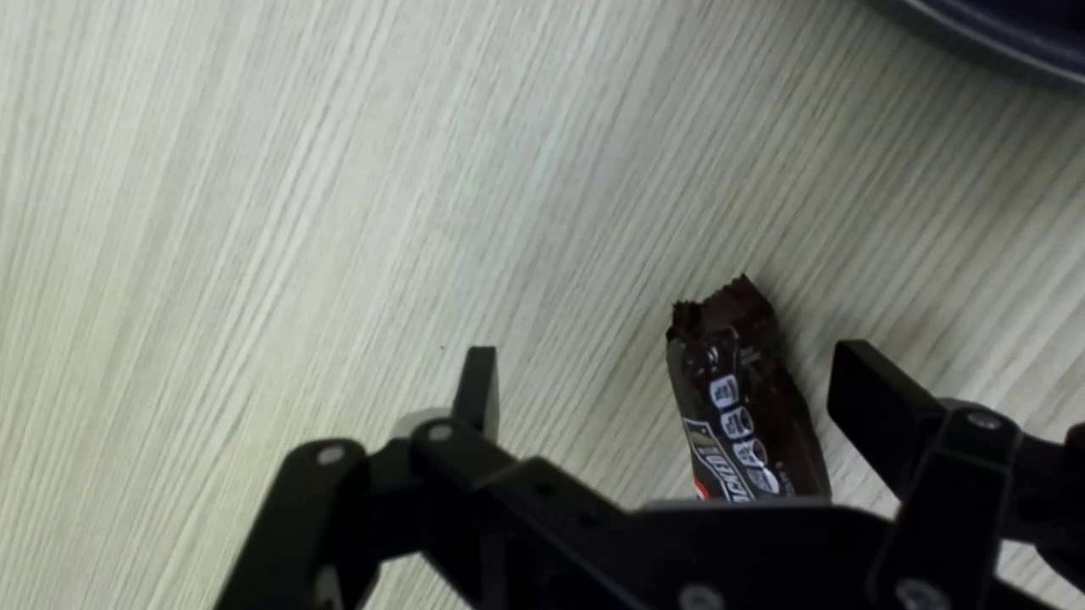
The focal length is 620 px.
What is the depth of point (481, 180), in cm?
20.5
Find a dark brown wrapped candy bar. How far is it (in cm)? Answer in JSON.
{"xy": [745, 414], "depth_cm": 16.6}
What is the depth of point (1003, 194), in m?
0.159
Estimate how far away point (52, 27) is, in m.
0.256
